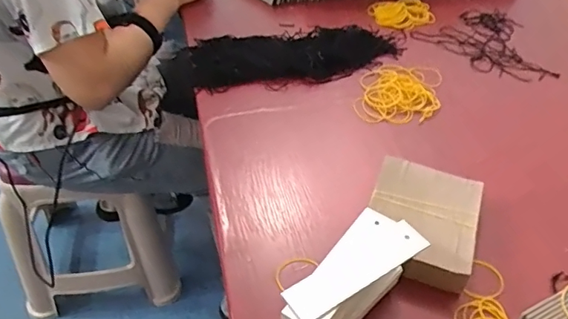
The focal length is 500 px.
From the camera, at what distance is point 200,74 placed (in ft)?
2.392

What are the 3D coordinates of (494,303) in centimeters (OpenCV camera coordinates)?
(19.2, 13.2, 45.3)

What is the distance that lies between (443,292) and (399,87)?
0.997 feet

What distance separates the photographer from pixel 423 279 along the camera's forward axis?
1.510 feet

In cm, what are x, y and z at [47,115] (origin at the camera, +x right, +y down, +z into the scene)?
(-41.5, -7.8, 88.0)

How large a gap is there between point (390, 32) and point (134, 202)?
0.803 m

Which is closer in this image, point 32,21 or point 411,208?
point 411,208

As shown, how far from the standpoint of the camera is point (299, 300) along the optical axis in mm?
363

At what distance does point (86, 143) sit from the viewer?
2.940ft

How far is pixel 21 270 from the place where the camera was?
121.0 cm

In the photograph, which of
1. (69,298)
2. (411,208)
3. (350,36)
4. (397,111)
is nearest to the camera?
(411,208)

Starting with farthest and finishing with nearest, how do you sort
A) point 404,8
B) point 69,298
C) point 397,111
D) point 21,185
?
point 69,298, point 21,185, point 404,8, point 397,111

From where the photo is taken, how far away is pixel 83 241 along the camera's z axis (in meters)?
1.491

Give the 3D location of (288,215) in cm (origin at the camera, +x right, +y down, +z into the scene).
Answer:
(0.5, 5.8, 51.8)

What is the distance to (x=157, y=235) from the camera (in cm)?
139.0

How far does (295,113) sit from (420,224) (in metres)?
0.245

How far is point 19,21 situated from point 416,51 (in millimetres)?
581

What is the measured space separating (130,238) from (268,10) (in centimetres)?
71.1

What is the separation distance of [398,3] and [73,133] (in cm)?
61.1

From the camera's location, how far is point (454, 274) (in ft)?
1.460

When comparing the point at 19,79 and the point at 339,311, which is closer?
the point at 339,311

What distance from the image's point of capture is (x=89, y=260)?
148.8 cm
